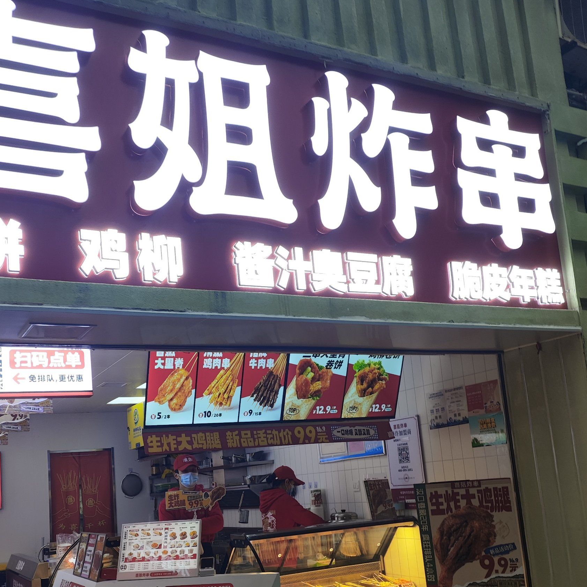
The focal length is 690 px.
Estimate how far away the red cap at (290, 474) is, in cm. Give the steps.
Edges: (274, 471), (304, 482)
True size ≈ 26.4 cm
Size in the image = √((304 − 274)² + (482 − 471)²) = 32 px
Depth = focal length × true size / size in the image = 690 × 26.4 / 32 = 569.2 cm
